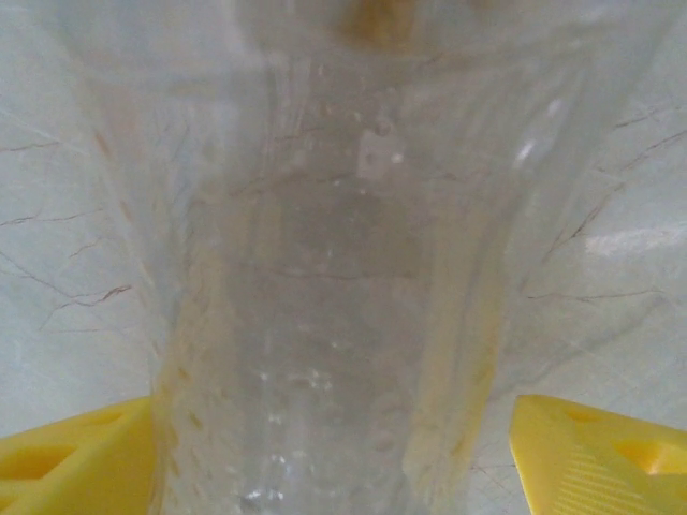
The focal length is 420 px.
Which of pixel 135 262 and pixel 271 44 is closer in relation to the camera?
pixel 271 44

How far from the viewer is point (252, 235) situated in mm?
94

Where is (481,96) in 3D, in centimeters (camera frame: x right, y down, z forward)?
(2.7, -3.1, 7.9)

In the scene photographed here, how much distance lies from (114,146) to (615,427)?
0.115 meters

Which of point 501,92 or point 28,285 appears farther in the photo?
point 28,285

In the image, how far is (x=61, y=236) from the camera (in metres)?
0.109

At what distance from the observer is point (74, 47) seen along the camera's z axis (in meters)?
0.086

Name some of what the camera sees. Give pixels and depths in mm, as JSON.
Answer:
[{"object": "bottle", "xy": [334, 302], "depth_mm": 98}]

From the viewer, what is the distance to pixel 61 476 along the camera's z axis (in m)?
0.060

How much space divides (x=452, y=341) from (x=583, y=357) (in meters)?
0.032

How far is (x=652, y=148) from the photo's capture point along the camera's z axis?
0.078 metres

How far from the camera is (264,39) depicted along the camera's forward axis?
0.080 meters

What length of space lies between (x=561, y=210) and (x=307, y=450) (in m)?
0.079

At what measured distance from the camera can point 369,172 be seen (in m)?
0.087

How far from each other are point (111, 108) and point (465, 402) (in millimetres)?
111

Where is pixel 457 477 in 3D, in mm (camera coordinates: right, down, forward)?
(37, 66, 127)

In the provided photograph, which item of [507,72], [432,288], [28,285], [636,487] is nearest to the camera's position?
[636,487]

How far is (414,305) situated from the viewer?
0.098m
